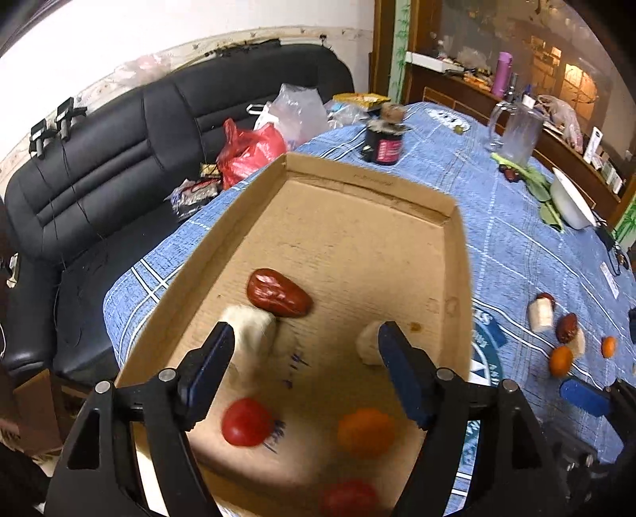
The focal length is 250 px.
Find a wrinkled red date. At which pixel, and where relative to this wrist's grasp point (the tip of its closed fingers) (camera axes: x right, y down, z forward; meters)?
(278, 293), offset (-0.019, -0.013, 0.030)

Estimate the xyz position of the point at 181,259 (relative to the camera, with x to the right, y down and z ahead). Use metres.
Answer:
(-0.115, -0.001, 0.204)

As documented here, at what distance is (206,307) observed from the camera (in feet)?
0.591

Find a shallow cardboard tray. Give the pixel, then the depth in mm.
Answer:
[456,254], 197 mm

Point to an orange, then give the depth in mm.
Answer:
(366, 431), 108 mm

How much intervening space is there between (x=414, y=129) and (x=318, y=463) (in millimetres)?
507

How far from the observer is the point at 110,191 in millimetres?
683

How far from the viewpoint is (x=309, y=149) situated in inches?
13.10

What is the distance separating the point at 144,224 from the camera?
0.759 metres

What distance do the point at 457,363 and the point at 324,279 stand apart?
0.403ft

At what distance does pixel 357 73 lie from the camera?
3.817 ft

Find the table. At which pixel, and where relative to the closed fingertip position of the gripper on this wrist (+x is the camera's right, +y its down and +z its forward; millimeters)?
(516,247), offset (272, -52, 98)

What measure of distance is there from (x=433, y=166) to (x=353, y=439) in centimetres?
37.2

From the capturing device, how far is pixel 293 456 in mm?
117

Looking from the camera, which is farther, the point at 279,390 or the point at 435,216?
the point at 435,216

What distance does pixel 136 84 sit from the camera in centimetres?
61.2

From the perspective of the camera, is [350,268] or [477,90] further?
[477,90]

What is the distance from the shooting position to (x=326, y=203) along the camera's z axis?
257mm

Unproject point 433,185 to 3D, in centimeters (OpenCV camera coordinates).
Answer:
(17.6, -10.5, 29.6)

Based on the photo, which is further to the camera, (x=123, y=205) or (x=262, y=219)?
(x=123, y=205)

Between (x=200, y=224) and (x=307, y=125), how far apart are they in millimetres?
583
